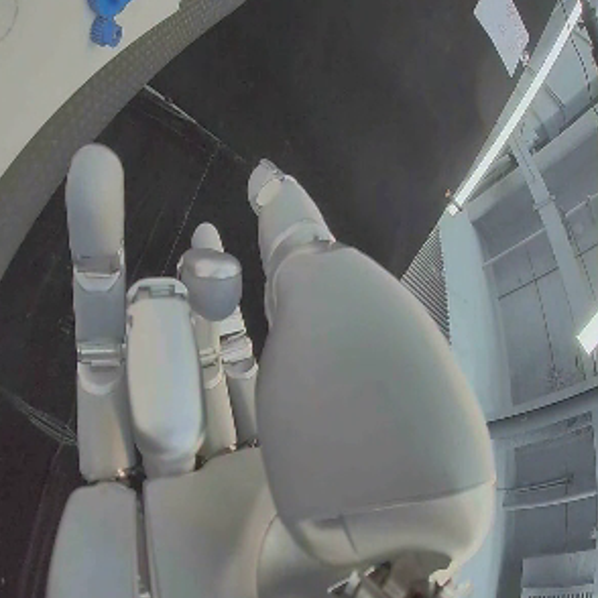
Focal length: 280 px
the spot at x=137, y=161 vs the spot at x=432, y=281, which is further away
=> the spot at x=432, y=281
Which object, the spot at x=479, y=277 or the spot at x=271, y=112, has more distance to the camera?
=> the spot at x=479, y=277
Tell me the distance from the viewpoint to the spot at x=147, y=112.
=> 68.0 cm
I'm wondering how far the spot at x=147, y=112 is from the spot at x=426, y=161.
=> 103.1 cm
